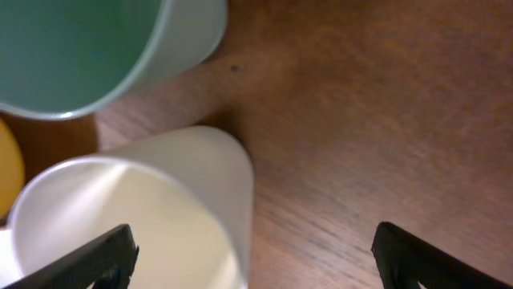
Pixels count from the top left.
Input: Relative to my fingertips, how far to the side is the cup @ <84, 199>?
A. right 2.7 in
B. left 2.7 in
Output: B
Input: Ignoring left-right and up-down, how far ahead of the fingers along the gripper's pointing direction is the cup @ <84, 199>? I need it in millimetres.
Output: 13 mm.
